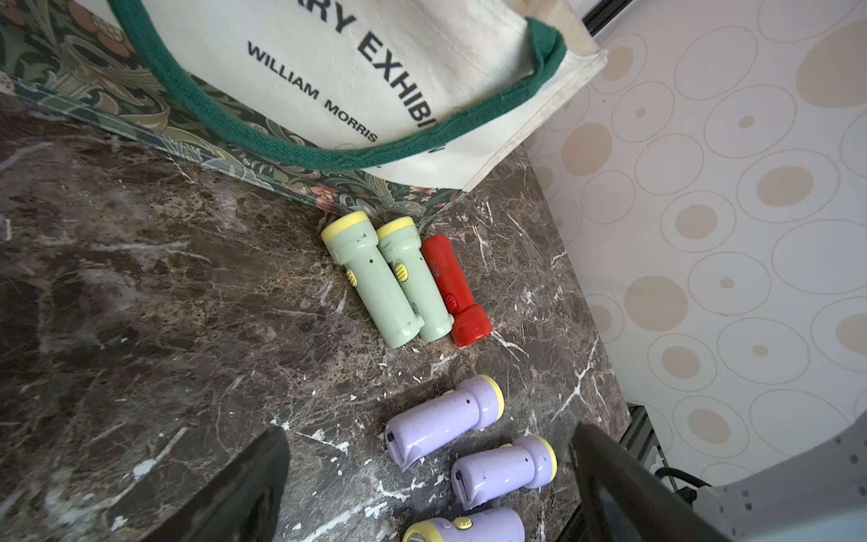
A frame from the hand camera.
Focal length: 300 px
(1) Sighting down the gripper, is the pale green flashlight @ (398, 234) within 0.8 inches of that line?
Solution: no
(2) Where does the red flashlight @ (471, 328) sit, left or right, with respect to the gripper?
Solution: right
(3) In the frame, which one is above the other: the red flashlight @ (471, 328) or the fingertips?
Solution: the red flashlight @ (471, 328)
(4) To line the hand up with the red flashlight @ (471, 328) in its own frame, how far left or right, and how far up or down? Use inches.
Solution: right 1.8 inches / down 4.4 inches
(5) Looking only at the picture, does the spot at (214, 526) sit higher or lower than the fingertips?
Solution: lower
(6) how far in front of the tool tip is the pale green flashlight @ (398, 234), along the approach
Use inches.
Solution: roughly 8.7 inches
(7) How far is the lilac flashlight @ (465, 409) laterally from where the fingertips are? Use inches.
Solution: right 1.3 inches
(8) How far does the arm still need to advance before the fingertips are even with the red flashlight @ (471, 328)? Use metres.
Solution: roughly 0.203 metres
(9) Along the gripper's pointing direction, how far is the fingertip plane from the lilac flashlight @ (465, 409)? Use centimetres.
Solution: roughly 13.5 centimetres
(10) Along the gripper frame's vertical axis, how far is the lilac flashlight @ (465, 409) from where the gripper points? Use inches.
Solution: down 5.8 inches
